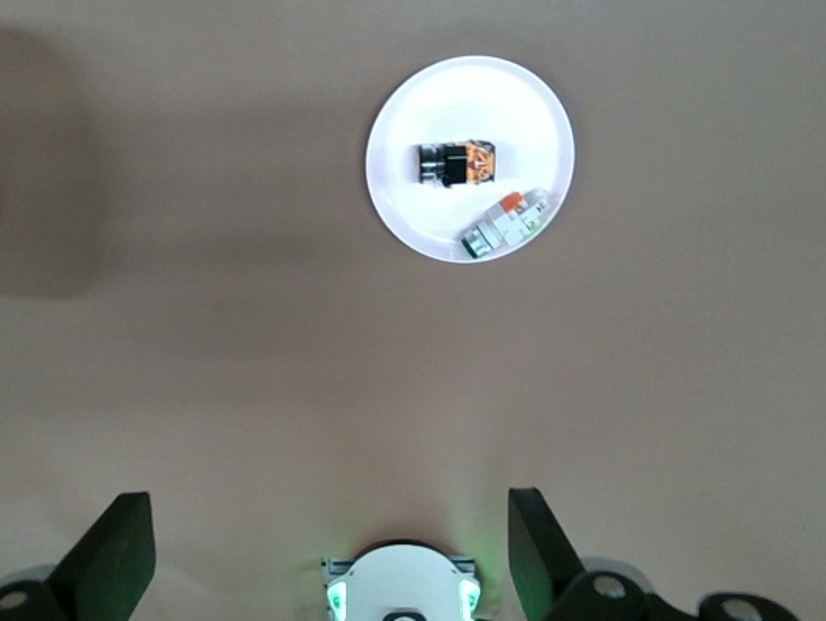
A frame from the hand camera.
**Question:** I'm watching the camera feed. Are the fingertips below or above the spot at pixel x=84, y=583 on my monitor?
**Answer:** Above.

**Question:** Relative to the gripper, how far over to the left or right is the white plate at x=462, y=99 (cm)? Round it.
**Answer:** Right 9 cm.

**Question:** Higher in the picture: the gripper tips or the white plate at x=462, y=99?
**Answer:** The white plate at x=462, y=99.

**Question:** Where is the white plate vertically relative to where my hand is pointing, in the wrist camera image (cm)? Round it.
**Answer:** Up 18 cm.

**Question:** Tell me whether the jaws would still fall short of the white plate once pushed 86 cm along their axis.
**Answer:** Nope.

